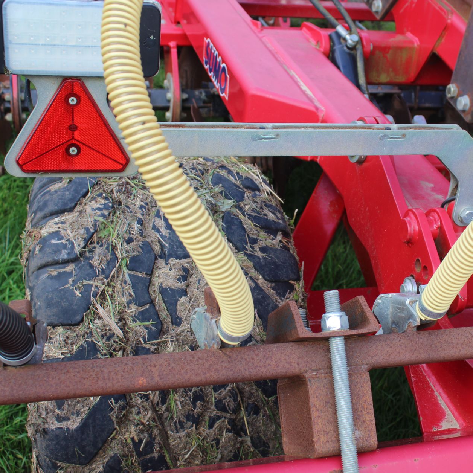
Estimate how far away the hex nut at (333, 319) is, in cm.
109.1
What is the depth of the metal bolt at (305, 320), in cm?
133.1
